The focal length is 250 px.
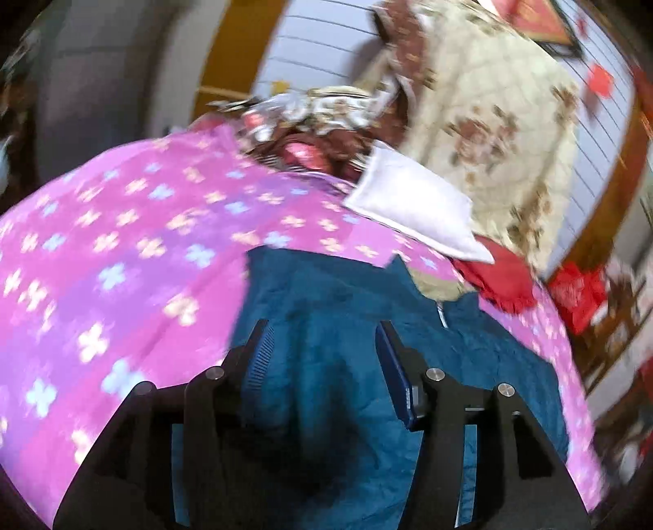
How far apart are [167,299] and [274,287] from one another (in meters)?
0.120

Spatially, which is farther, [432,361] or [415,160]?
[415,160]

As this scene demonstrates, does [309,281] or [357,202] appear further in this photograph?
[357,202]

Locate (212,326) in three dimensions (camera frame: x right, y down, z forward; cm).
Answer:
(-11.2, 5.9, 23.2)

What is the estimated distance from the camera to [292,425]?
0.511 feet

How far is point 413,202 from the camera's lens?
631mm

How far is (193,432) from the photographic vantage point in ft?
0.158

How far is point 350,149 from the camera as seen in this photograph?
719 millimetres

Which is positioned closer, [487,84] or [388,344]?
[388,344]

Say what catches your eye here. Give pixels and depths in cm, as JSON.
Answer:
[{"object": "teal jacket", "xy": [346, 310], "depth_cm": 25.4}]

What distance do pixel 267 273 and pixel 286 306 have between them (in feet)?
0.141

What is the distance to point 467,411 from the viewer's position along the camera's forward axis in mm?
61

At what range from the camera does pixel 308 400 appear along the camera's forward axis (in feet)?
0.543

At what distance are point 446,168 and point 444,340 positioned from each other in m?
0.741

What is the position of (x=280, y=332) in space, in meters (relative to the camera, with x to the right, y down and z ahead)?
(-0.036, 0.055, 0.206)

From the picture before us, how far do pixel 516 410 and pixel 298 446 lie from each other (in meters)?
0.146

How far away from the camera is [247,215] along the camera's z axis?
1.332 ft

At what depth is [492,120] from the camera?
63.0 cm
